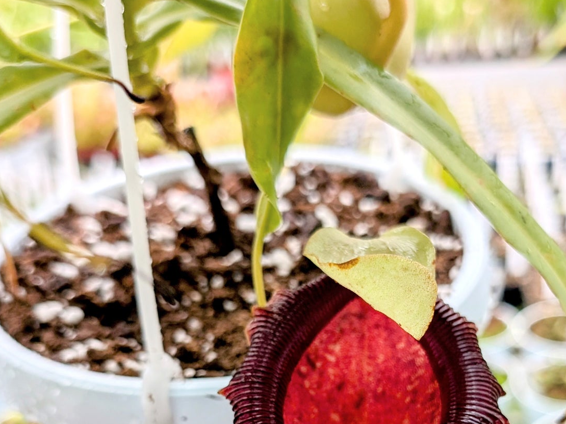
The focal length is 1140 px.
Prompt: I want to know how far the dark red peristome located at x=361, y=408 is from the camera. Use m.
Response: Around 0.349 meters

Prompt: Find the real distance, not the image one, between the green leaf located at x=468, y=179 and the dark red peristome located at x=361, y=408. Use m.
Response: Around 0.080 meters

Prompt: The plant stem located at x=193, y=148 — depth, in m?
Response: Around 0.375 meters

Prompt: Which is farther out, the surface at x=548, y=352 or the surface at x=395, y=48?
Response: The surface at x=548, y=352

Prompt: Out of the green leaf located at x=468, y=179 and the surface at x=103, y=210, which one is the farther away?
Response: The surface at x=103, y=210

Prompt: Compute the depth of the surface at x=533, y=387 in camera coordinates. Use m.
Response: Around 0.914 meters

